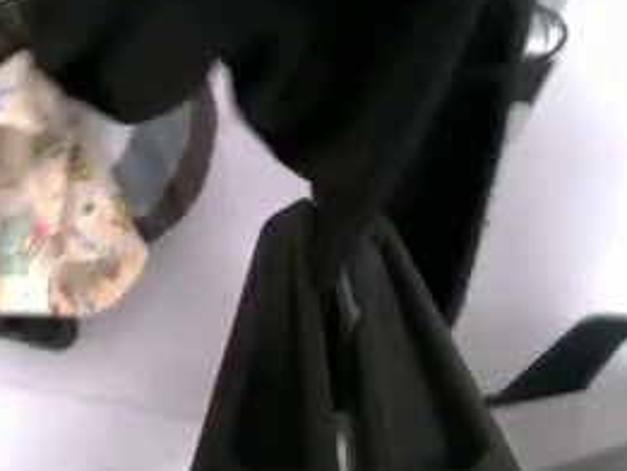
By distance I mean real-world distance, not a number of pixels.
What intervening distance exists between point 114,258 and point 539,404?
30.6 centimetres

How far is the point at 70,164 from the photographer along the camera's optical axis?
1.312ft

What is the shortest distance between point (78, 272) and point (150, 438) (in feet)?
1.23

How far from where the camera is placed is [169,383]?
2.549 feet

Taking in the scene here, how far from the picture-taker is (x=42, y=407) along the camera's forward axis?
766mm

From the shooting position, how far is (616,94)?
2.906 feet

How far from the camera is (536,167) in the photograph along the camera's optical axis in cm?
86.6

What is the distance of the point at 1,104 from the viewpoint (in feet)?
1.07

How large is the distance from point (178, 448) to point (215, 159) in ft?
1.03

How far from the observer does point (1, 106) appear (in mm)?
324

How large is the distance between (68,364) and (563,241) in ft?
1.73

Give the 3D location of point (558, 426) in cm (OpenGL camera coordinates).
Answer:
(16.5, -13.0, -53.4)

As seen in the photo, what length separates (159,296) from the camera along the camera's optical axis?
808mm

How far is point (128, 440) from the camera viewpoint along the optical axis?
756mm

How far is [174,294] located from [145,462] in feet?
0.56

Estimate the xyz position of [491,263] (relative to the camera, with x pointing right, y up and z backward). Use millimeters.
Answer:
(186, -30, -829)

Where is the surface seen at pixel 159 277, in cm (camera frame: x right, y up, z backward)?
(-16.1, -4.6, -81.7)
